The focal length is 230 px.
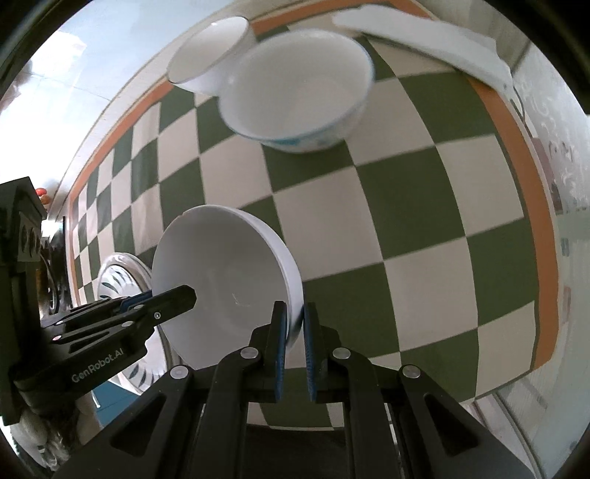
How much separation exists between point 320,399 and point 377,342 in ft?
0.441

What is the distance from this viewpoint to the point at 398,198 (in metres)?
0.171

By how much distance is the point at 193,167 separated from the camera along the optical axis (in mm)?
235

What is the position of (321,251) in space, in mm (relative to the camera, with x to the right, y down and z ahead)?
(23, 1, 191)

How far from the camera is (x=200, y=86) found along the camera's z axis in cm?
18.1

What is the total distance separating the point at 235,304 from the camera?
0.152 meters

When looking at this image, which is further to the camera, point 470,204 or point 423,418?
point 470,204

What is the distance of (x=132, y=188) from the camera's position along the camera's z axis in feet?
0.905

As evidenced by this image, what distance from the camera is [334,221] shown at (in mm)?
187

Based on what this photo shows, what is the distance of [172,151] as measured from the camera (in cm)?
24.8

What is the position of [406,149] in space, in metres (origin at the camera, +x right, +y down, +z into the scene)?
(0.098, -0.088, 0.166)

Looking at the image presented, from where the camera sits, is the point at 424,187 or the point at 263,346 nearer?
the point at 263,346

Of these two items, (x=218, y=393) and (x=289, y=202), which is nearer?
(x=218, y=393)

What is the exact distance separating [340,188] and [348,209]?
2.0 centimetres

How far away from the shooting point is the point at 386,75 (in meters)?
0.166

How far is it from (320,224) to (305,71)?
5.42 inches

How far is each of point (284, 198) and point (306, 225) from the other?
0.032 m
